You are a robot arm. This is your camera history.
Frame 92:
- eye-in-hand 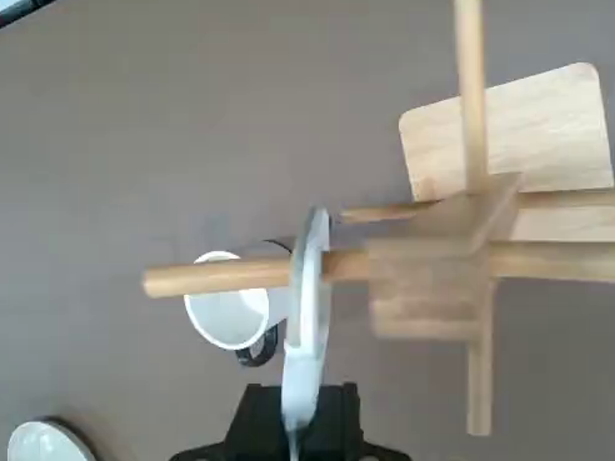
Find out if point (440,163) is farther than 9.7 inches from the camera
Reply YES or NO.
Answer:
YES
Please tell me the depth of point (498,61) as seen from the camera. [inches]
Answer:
15.8 inches
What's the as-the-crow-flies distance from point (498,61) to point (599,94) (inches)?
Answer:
3.3 inches
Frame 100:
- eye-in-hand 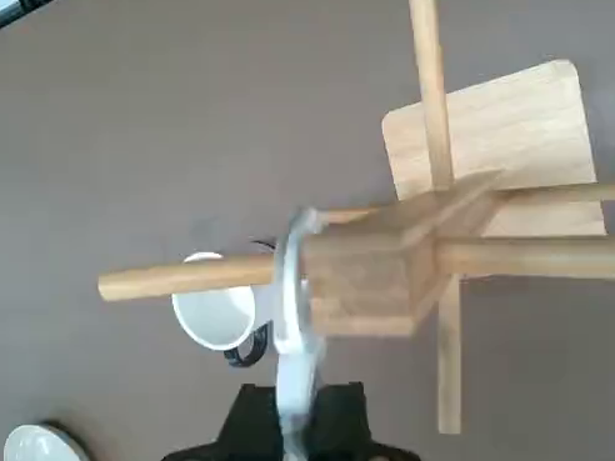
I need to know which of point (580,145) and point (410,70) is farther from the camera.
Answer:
Point (410,70)
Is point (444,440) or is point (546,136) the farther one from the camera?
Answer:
Point (444,440)
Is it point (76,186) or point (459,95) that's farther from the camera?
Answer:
Point (76,186)
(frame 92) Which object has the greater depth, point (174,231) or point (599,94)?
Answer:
Point (174,231)
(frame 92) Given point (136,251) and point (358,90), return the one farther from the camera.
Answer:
Point (136,251)
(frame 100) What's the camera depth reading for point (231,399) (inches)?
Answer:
22.6 inches
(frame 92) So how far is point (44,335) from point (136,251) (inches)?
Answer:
9.4 inches
